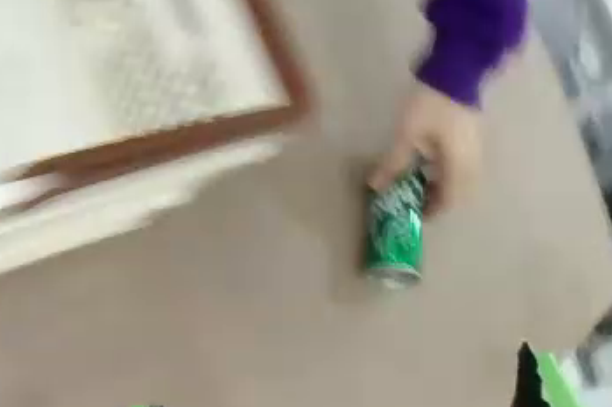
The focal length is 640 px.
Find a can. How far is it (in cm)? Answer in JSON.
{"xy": [397, 228], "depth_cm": 54.5}
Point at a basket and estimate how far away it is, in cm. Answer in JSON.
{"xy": [14, 18], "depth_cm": 41.8}
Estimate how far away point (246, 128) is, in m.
0.279
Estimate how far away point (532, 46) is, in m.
0.964
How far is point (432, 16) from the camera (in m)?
0.525
